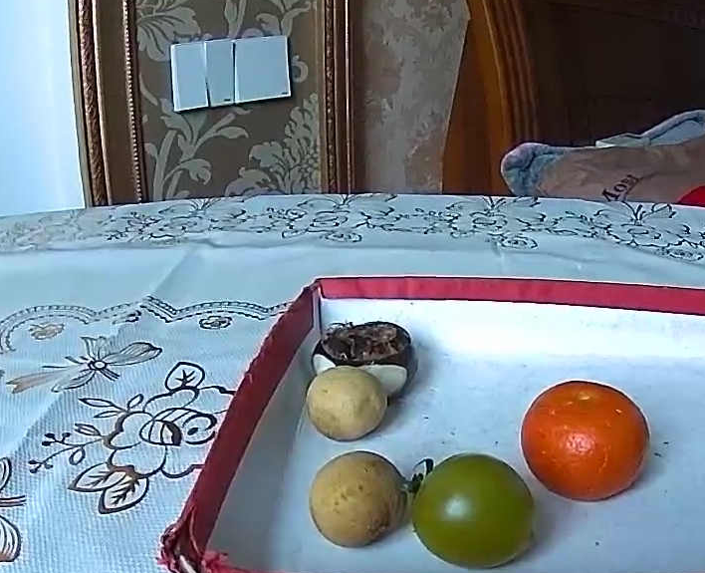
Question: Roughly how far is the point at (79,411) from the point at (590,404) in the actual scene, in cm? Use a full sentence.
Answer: Measured point to point, the point at (79,411) and the point at (590,404) are 21.3 centimetres apart.

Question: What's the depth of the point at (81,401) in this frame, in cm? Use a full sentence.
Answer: Seen from the camera, the point at (81,401) lies at a depth of 31.9 centimetres.

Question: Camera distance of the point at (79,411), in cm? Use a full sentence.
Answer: The point at (79,411) has a depth from the camera of 31.0 centimetres.

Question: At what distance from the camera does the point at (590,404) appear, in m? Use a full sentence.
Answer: The distance from the camera to the point at (590,404) is 0.236 metres.

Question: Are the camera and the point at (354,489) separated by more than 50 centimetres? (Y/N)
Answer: N

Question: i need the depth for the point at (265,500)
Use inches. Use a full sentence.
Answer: The camera sees the point at (265,500) at a depth of 9.3 inches.

